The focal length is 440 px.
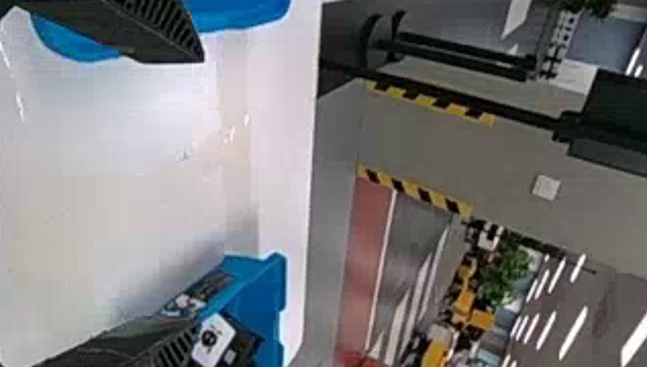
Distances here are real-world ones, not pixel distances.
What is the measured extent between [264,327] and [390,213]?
3.43 meters

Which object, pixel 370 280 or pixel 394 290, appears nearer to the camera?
pixel 370 280

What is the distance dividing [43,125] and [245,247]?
13.82 inches

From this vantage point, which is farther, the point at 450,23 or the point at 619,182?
the point at 450,23

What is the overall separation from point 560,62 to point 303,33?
10925 millimetres

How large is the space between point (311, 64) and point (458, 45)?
7.133ft

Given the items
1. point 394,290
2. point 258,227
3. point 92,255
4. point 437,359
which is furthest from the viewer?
point 437,359

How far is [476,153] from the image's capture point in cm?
247.2

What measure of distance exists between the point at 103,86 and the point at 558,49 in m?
11.08

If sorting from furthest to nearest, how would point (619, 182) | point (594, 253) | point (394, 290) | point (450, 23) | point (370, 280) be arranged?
point (394, 290) > point (370, 280) > point (450, 23) > point (594, 253) > point (619, 182)

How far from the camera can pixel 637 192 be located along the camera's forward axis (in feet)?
6.85

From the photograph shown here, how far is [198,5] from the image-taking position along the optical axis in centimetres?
37.0

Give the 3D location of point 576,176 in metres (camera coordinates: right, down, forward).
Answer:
(1.342, -0.038, 2.222)

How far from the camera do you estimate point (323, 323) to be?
347.3 centimetres

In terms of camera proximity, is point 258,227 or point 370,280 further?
point 370,280

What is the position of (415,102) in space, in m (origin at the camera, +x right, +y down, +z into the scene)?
(0.539, -0.470, 2.545)

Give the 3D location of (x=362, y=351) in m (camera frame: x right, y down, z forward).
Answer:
(0.442, 1.895, 4.903)

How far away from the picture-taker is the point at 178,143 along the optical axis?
0.48m

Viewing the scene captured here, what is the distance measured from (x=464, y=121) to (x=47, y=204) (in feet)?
7.63

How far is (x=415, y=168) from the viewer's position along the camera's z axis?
8.928ft

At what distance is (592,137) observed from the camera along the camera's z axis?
144.5cm

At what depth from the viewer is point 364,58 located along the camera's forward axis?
2.51m

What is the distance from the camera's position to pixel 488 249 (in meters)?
9.57
